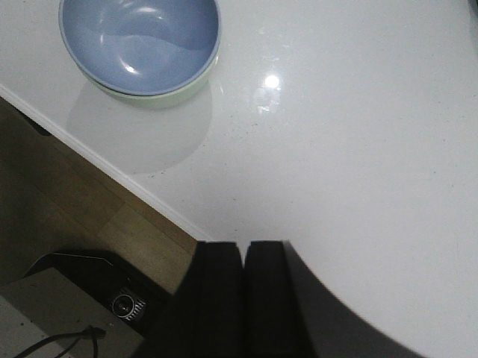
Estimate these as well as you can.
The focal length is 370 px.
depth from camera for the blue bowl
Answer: 37.8 centimetres
